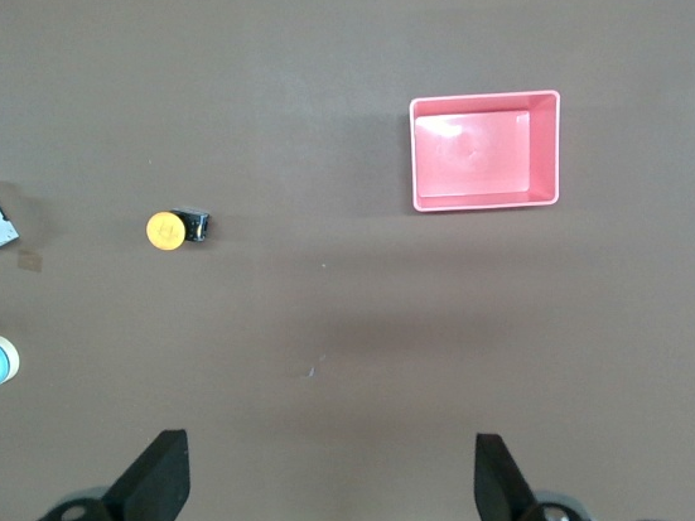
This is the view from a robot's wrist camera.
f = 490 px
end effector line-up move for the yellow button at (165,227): left 191 mm, up 62 mm
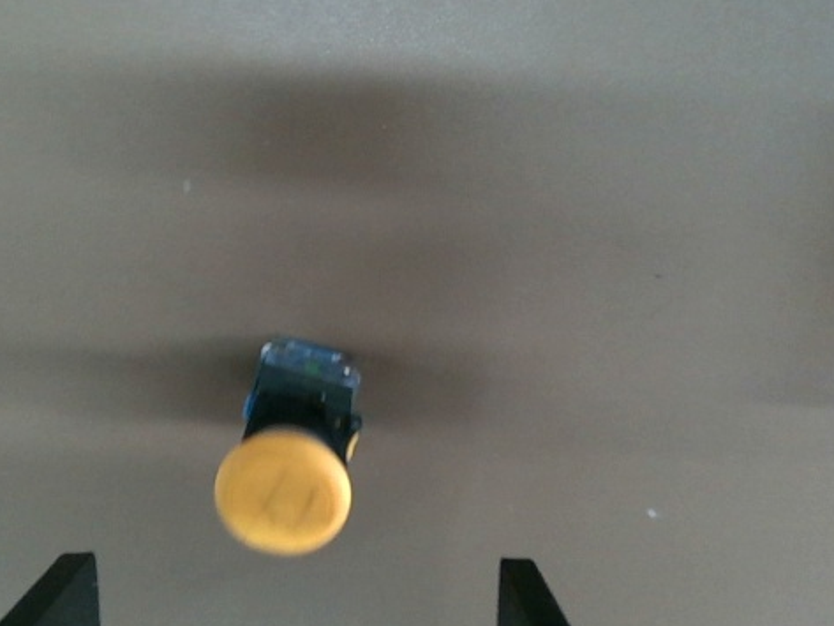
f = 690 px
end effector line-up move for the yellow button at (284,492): left 7 mm, up 11 mm
